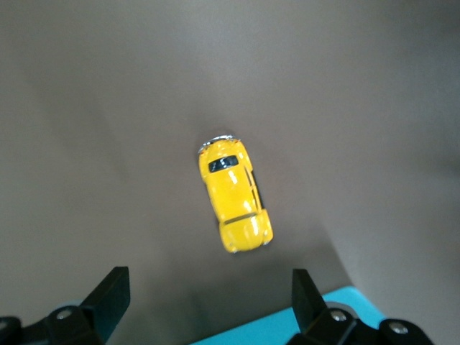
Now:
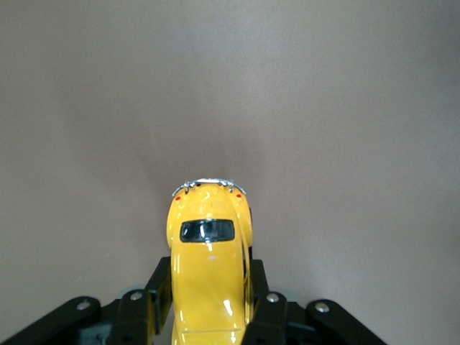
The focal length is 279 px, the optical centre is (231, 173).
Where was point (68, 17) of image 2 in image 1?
[83, 23]
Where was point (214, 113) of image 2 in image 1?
[214, 85]
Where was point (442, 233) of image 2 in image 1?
[407, 156]
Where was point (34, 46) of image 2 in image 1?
[57, 51]
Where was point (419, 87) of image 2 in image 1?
[373, 42]
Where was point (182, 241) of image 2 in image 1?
[210, 173]
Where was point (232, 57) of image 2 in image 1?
[222, 38]
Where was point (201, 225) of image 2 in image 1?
[221, 160]
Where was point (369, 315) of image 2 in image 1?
[359, 231]
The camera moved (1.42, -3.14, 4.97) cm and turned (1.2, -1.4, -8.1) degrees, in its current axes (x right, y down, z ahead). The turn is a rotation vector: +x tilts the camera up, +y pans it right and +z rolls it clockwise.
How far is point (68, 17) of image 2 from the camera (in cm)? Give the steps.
In image 1: (83, 23)
Lens distortion: small
Corrected for the turn = (83, 23) rotated by (-1.2, 1.4, 8.1) degrees = (115, 14)
Shift in x = 115 - 68 = 47 px
Pixels from centre = 115 - 231 = -116 px
Depth = (focal length * move right - pixels from centre * move ahead) / shift = (279 * 1.42 - (-116) * 4.97) / 47 = (396.18 - (-576.52)) / 47 = 972.7 / 47 = 20.7 cm
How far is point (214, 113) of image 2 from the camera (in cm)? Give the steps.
In image 1: (214, 85)
Lens distortion: small
Corrected for the turn = (214, 85) rotated by (-1.2, 1.4, 8.1) degrees = (233, 90)
Shift in y = 90 - 113 = -23 px
Pixels from centre = 90 - 173 = -83 px
Depth = (focal length * move down - pixels from centre * move ahead) / shift = (279 * (-3.14) - (-83) * 4.97) / (-23) = (-876.06 - (-412.51)) / (-23) = -463.55 / (-23) = 20.2 cm
